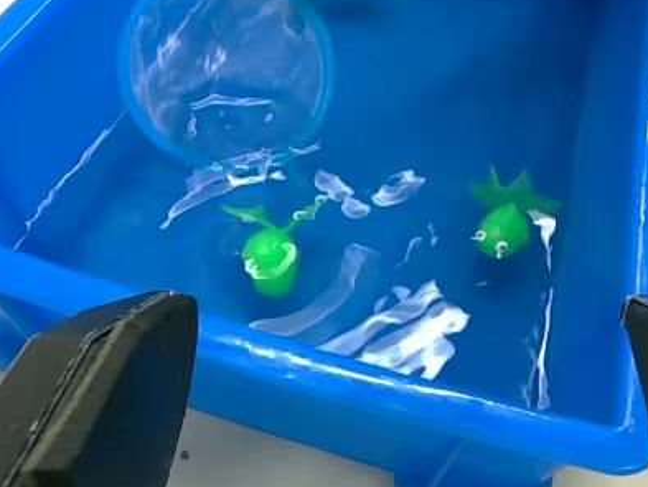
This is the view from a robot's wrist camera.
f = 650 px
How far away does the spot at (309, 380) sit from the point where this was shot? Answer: 13.3 cm
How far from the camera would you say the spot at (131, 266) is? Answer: 21.9 cm
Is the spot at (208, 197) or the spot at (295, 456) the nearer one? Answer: the spot at (295, 456)
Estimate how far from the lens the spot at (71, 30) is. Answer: 20.4 cm
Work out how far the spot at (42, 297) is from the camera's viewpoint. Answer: 14.1 cm
